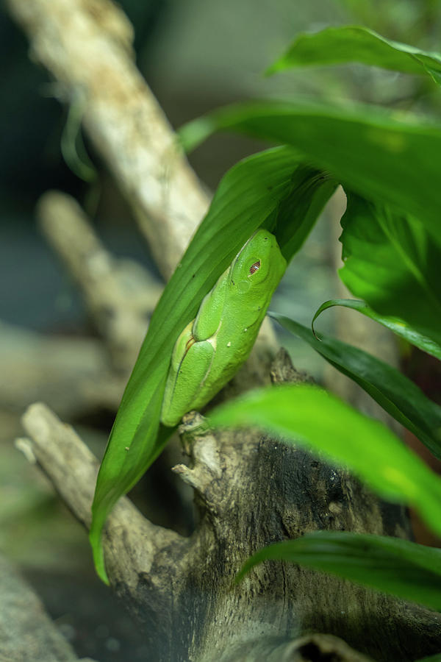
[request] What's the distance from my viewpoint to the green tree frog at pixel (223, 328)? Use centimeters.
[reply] ~20.3 centimeters
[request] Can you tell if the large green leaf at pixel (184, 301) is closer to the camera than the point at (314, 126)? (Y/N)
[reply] N
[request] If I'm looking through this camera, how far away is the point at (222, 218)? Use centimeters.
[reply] ~16.6 centimeters
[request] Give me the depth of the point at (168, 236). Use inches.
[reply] ~11.7 inches
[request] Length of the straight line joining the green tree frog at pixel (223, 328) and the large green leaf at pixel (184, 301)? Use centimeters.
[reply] ~2.7 centimeters
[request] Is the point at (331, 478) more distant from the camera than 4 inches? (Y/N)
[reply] Y
